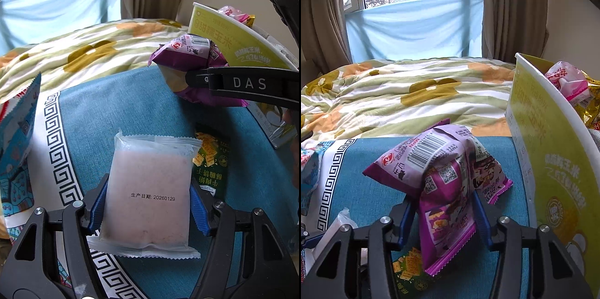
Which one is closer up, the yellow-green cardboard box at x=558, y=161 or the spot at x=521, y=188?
the yellow-green cardboard box at x=558, y=161
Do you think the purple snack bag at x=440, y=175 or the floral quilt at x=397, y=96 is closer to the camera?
the purple snack bag
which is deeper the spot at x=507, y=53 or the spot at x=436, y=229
the spot at x=507, y=53
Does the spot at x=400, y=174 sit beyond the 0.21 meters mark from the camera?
no
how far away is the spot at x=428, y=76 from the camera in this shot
about 0.65 meters
